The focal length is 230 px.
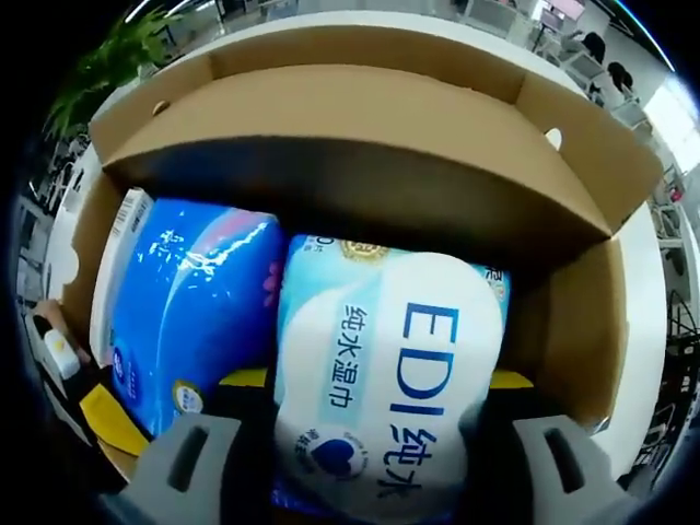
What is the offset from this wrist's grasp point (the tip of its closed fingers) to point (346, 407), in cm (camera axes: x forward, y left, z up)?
(-5.7, 1.6, 0.6)

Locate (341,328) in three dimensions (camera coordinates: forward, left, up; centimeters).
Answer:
(7.9, 0.7, -2.2)

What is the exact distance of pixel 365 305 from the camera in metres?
0.081

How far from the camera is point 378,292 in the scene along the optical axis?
0.271 feet

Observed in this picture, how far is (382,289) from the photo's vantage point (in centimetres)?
8.3

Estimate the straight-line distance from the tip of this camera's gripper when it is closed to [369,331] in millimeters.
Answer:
60

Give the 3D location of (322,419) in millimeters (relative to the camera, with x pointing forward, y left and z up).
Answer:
(70, 14, -55)

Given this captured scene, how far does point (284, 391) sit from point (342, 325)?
0.114 ft

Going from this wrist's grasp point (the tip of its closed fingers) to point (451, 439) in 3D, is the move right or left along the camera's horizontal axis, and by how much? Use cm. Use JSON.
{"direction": "right", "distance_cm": 2.3}

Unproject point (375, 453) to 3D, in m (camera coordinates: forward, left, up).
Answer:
(0.065, -0.006, -0.069)

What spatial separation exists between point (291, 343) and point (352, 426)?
0.038m

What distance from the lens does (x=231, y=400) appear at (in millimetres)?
67

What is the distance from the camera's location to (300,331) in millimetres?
81

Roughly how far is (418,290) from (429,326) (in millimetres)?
14

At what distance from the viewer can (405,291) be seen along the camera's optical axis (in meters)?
0.082

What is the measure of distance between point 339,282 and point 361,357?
0.028 m

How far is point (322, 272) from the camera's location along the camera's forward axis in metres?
0.088

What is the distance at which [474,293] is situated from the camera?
8.2cm

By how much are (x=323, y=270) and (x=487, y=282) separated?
6.7 cm

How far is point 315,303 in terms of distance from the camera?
8.4cm

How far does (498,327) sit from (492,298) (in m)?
0.012
